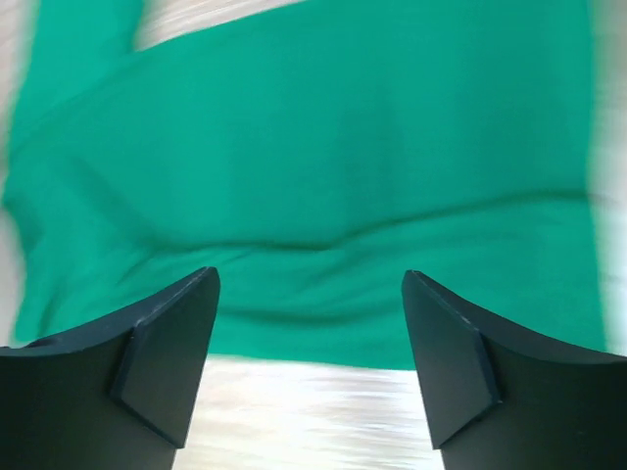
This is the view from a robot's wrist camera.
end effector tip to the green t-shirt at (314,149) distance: 7.9 inches
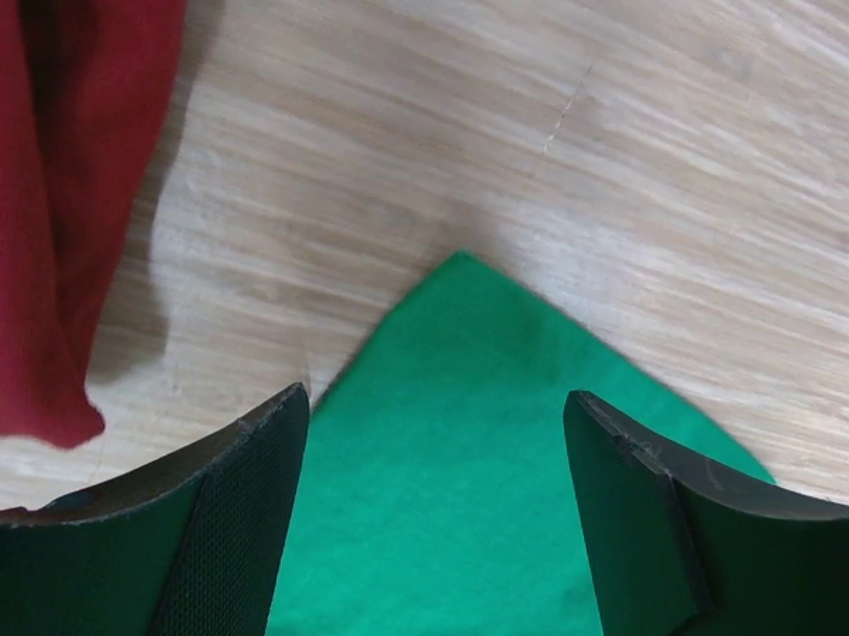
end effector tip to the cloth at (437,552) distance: 2.6 inches
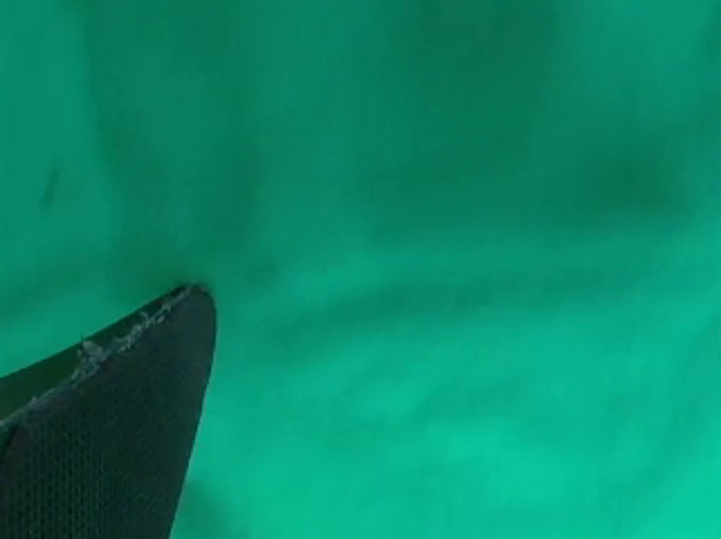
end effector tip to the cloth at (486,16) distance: 1.9 inches
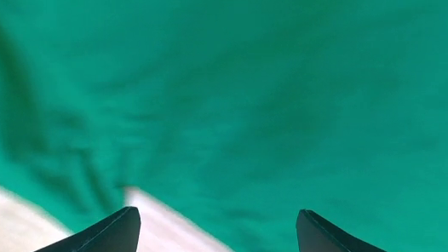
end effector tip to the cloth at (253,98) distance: 2.5 inches
